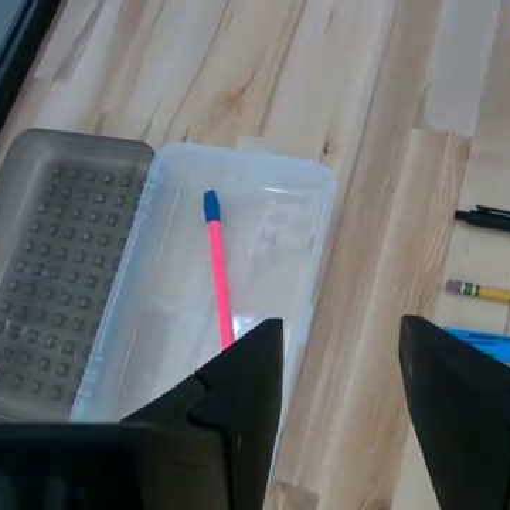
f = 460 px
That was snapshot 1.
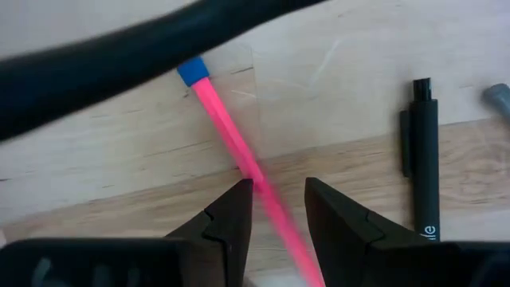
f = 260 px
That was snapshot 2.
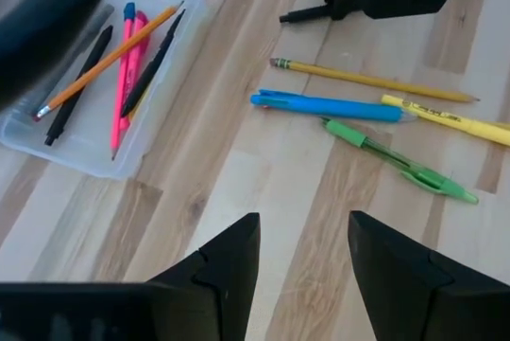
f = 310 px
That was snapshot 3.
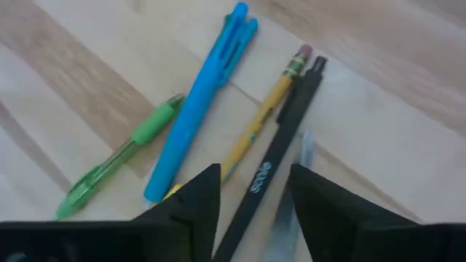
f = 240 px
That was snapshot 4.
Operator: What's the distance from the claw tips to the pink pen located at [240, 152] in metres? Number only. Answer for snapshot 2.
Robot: 0.024
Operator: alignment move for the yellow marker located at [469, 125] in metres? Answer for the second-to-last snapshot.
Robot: 0.148 to the right; 0.007 up
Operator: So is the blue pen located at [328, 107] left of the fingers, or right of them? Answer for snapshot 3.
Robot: right
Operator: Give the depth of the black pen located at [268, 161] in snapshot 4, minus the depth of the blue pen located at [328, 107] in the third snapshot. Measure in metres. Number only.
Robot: -0.136
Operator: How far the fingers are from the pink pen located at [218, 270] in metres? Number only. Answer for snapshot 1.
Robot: 0.228
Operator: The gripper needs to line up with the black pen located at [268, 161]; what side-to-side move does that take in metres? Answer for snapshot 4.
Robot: 0.010 to the right
